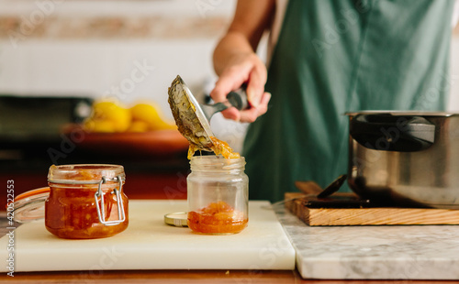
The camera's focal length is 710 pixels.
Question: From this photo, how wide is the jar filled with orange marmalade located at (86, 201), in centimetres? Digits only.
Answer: 8.4

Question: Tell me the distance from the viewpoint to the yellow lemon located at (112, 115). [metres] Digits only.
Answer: 1.552

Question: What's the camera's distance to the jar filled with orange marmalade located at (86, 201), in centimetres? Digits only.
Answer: 72.3

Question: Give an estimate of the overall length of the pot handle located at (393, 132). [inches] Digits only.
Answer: 3.7

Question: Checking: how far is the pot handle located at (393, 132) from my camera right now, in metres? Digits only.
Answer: 0.775

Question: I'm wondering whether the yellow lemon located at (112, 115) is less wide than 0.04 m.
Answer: nope

